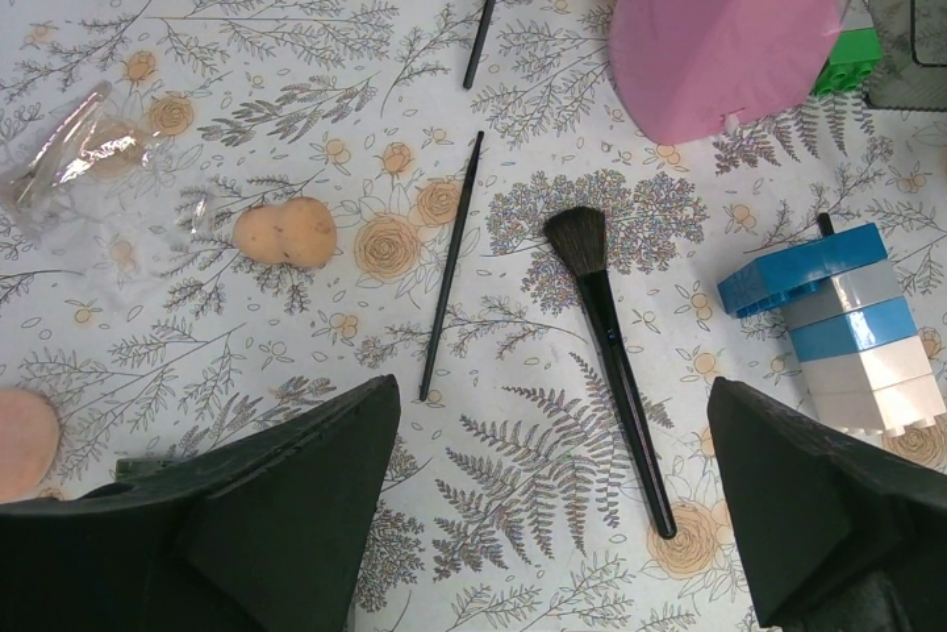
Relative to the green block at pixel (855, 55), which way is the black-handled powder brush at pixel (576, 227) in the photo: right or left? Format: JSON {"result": "left"}
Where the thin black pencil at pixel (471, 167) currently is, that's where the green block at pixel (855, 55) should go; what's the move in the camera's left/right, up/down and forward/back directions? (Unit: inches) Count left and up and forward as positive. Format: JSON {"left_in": 8.9, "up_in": -2.4, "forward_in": 0.6}
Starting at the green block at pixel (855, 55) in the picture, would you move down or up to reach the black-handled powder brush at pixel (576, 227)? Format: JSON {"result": "down"}
